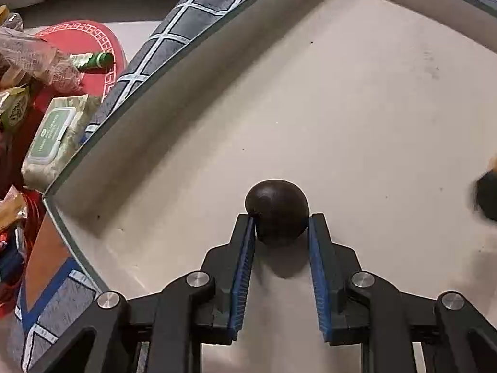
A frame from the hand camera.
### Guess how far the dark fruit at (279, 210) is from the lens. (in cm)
11.2 cm

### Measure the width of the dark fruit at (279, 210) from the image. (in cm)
2.2 cm

